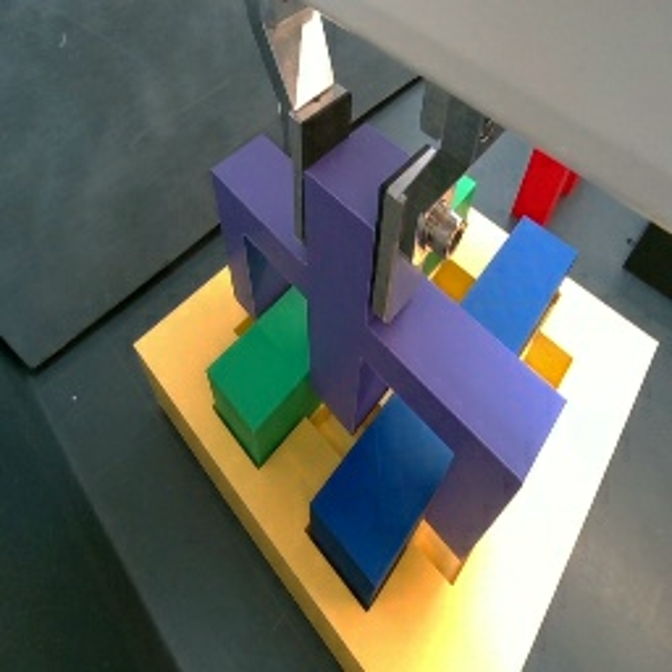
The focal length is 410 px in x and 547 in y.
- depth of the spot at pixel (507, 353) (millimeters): 143
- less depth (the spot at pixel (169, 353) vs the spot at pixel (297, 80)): spot at pixel (297, 80)
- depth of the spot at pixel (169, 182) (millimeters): 334
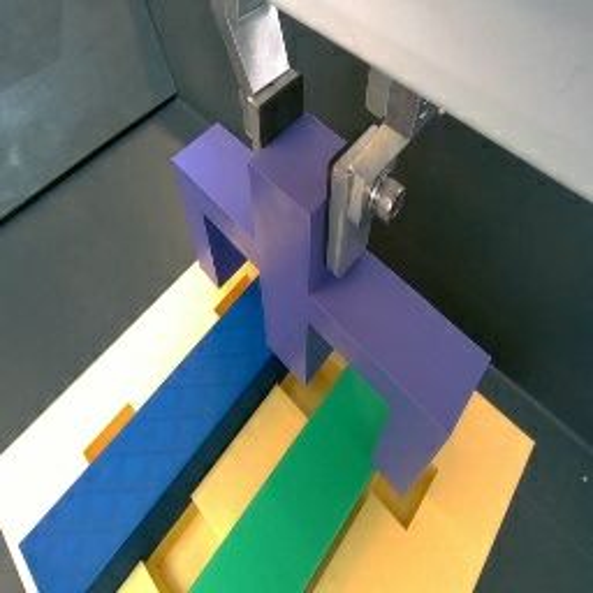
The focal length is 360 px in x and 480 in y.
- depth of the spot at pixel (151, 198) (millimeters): 384
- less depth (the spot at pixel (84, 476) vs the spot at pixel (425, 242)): spot at pixel (84, 476)
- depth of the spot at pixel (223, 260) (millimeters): 233
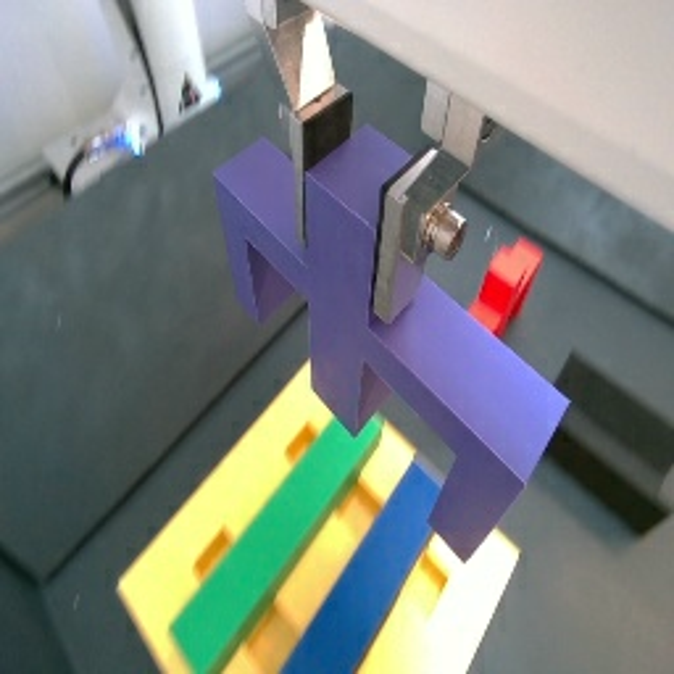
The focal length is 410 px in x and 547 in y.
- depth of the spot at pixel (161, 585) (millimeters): 325
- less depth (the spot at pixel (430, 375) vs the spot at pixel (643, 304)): spot at pixel (430, 375)
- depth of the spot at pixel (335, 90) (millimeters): 139
